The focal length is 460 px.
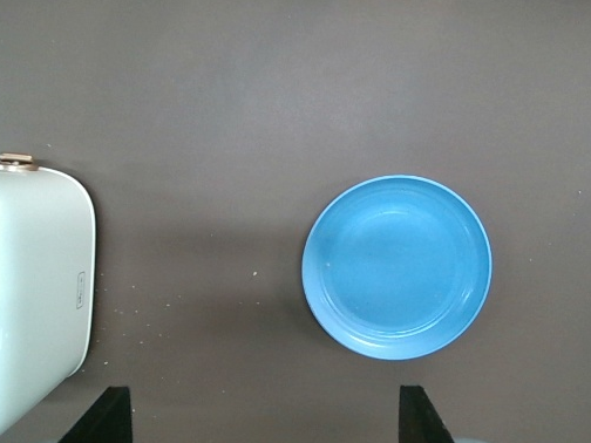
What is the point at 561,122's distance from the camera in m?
0.482

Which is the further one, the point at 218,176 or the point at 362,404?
the point at 362,404

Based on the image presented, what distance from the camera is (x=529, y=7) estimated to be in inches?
18.38

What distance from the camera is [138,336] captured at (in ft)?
1.670

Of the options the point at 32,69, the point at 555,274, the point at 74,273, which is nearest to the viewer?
the point at 74,273

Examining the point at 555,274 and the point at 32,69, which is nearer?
the point at 32,69

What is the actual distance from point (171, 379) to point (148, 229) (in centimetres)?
17.4

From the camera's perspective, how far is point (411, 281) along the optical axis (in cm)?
49.7

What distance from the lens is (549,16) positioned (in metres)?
0.468

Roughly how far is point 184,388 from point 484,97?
0.461 meters

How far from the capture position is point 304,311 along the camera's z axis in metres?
0.507

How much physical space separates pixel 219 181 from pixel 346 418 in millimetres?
308

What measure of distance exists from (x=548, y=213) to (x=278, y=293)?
0.309m

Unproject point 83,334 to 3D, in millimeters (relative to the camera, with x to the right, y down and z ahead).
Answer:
(-224, 120, 478)

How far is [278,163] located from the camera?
48.6 centimetres

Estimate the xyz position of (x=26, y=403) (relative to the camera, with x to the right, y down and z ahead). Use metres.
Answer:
(-0.232, 0.157, 0.388)

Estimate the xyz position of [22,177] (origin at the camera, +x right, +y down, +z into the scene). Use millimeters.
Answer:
(-244, -39, 403)

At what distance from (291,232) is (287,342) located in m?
0.126

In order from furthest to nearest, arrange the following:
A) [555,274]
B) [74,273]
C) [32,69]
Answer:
1. [555,274]
2. [32,69]
3. [74,273]

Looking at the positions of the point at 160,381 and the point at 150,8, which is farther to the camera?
the point at 160,381

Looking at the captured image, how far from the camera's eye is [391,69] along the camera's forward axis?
1.555 ft

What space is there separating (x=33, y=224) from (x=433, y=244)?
383mm

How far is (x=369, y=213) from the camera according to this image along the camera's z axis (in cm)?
48.6
